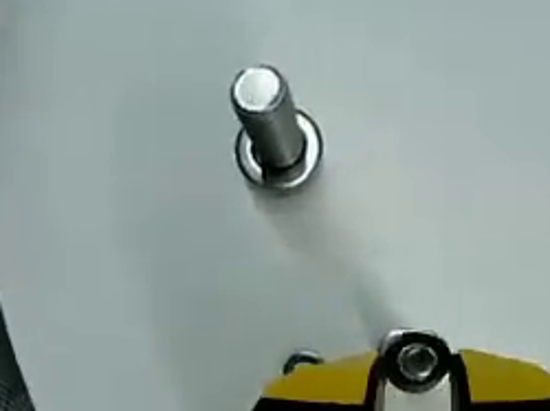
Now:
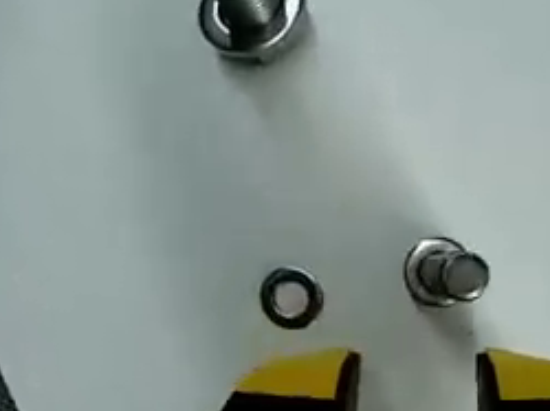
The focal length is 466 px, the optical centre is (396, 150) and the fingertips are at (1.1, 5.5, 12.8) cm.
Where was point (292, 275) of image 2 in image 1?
[306, 358]
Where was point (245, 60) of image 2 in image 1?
[268, 188]
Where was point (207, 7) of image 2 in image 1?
[242, 144]
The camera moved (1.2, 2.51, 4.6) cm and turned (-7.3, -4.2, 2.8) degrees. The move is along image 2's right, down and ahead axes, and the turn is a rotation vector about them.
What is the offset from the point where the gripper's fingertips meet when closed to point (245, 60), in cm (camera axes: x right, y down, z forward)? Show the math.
In image 1: (268, 188)
Lens distortion: too large to triangulate
Estimated depth ≈ 15.5 cm
Right of the camera ≈ -5.3 cm
Down from the camera ≈ -3.2 cm
From the fingertips = (right, down, depth) − fingertips = (-5.3, -3.2, 15.5) − (1.1, 5.5, 12.8) = (-6.4, -8.7, 2.7) cm
Between the fingers? no
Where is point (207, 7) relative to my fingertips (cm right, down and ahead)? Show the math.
In image 1: (242, 144)
Lens distortion: too large to triangulate
Estimated depth ≈ 14.3 cm
Right of the camera ≈ -6.4 cm
Down from the camera ≈ -4.8 cm
From the fingertips = (right, down, depth) − fingertips = (-6.4, -4.8, 14.3) − (1.1, 5.5, 12.8) = (-7.5, -10.3, 1.5) cm
Between the fingers? no
